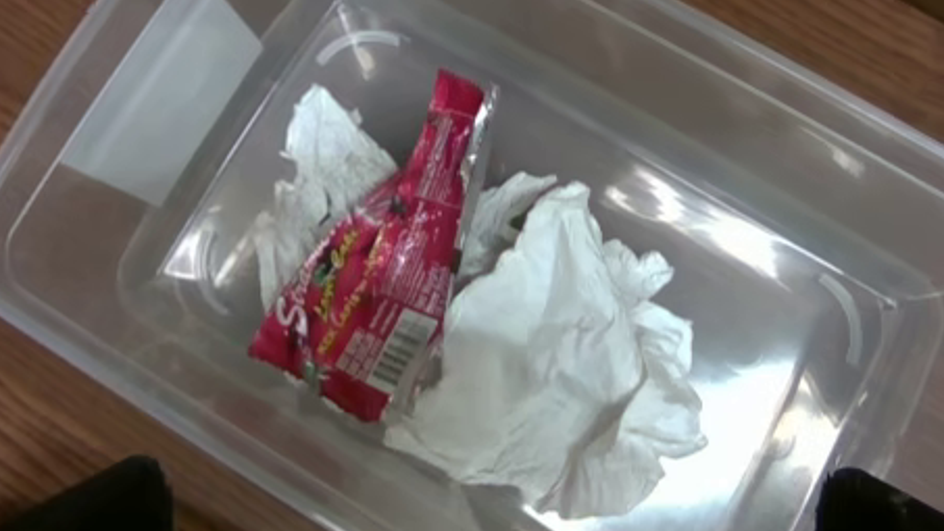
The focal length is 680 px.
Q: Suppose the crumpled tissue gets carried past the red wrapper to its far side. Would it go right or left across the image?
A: left
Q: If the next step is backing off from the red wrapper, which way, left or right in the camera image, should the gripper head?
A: right
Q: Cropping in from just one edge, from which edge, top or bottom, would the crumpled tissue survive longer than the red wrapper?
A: top
